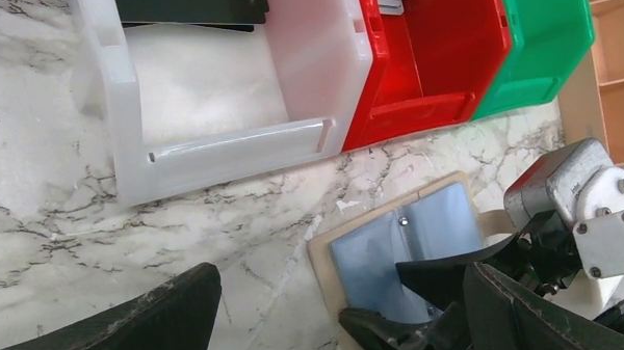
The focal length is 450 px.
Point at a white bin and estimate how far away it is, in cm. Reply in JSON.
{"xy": [245, 97], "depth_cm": 26.1}
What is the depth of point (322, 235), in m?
0.290
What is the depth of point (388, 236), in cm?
32.3
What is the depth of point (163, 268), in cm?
23.2
